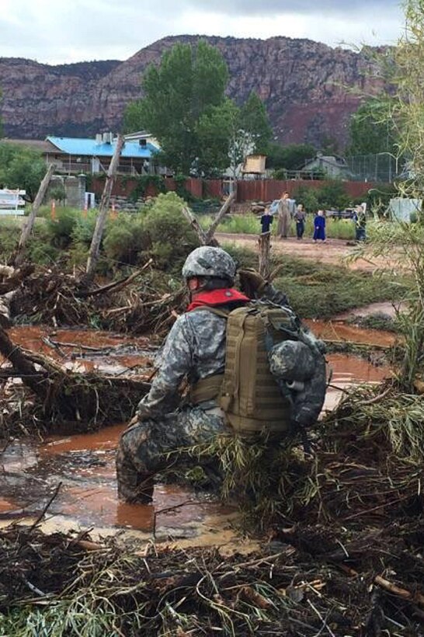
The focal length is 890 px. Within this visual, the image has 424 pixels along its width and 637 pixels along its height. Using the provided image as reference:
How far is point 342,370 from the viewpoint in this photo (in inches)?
433

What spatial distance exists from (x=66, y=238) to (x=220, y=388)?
16.1 meters

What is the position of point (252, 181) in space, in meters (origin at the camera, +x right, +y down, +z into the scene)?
(2.42, -8.14, 53.12)

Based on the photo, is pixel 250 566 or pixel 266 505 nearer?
pixel 250 566

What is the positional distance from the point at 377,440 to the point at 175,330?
1.34 m

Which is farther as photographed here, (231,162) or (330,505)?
(231,162)

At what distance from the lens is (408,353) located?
5.64 metres

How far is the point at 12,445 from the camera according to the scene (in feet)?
24.0

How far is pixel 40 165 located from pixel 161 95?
32.8 meters

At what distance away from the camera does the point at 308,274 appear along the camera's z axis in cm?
1784

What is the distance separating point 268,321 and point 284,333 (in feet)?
0.45

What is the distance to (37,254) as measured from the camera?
19.8 m

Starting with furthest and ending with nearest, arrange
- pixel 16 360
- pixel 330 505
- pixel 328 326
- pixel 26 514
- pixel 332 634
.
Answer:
pixel 328 326
pixel 16 360
pixel 26 514
pixel 330 505
pixel 332 634

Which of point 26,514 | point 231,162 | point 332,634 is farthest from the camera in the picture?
point 231,162

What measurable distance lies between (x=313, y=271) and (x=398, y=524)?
14.0 meters

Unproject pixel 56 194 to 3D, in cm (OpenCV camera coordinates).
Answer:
(-674, -536, 3869)

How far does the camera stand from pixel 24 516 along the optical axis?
18.4ft

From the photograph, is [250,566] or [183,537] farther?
[183,537]

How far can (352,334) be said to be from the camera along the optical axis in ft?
45.8

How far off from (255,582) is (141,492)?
2.10 metres

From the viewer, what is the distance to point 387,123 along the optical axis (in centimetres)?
628

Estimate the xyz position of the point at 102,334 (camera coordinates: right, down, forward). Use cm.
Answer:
(-163, 24, 1338)

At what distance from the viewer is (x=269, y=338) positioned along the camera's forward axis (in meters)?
4.88
